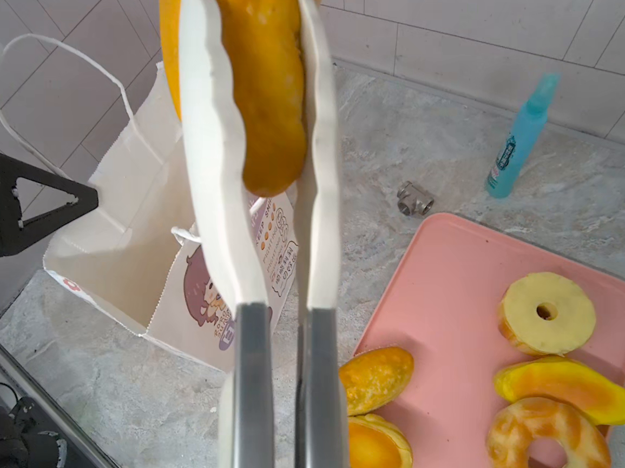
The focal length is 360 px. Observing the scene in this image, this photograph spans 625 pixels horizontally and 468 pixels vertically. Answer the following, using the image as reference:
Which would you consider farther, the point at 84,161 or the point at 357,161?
the point at 84,161

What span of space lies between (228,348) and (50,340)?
384mm

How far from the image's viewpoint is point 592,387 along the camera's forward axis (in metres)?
0.379

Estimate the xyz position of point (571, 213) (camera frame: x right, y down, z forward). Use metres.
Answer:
(0.340, -0.020, 0.519)

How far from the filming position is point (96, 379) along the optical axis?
0.500 m

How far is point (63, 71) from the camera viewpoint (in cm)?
60.9

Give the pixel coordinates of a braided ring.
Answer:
(510,439)

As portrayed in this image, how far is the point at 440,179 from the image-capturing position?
22.49 inches

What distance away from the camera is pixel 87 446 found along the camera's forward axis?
1.489 feet

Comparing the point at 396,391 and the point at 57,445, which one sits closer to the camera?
the point at 396,391

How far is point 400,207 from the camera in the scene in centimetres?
55.5

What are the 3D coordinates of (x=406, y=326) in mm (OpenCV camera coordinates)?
(119, 116, 473)

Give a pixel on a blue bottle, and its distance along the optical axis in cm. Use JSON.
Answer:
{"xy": [520, 140], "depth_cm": 46.0}

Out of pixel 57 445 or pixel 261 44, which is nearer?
pixel 261 44

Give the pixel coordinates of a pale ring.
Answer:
(520, 315)

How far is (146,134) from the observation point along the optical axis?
1.158 feet

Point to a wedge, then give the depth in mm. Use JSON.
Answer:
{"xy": [565, 388], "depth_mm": 385}

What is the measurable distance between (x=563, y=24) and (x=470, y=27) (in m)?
0.111

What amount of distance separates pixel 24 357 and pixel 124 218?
15.63 inches

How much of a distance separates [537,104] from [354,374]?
0.332m

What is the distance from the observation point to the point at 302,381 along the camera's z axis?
75 mm
